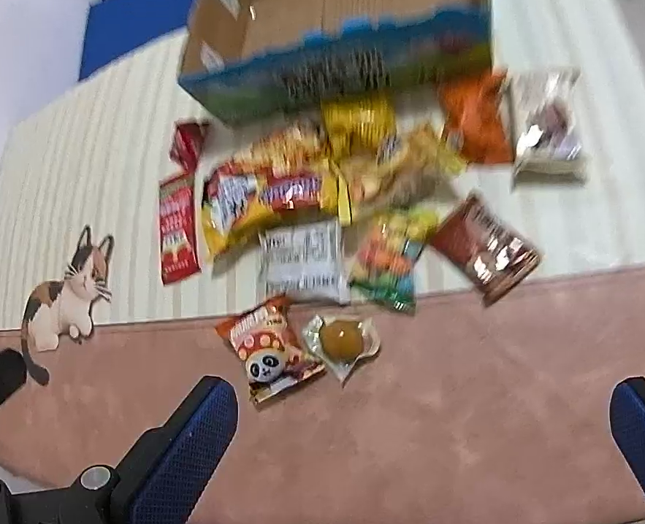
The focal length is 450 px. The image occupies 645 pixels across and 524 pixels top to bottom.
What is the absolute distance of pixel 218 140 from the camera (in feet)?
1.841

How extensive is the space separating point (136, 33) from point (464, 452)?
1225 mm

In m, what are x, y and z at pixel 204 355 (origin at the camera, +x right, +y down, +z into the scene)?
(-0.138, 0.105, 0.497)

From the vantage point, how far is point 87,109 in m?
0.720

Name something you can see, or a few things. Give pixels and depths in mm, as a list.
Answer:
- long red packet (177, 230): 550 mm
- big yellow chip bag (266, 197): 476 mm
- wrapped round cake (343, 339): 433 mm
- panda packet (272, 357): 448 mm

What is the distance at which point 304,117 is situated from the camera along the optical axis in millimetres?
517

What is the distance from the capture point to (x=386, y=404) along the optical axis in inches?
16.10

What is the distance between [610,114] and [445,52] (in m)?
0.186

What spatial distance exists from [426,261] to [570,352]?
162 mm

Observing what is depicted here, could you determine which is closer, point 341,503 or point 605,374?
point 605,374

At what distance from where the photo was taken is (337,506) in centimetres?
40.5

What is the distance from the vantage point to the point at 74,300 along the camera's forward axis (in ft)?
2.001

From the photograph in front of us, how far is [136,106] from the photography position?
65.4 centimetres

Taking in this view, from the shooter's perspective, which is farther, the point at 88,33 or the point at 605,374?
the point at 88,33

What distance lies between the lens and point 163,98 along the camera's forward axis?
2.070 feet

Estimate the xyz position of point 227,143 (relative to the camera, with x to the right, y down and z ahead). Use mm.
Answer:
(-125, -148, 554)

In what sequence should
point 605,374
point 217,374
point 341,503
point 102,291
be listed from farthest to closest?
1. point 102,291
2. point 217,374
3. point 341,503
4. point 605,374

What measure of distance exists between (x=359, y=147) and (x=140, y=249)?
32.1 centimetres
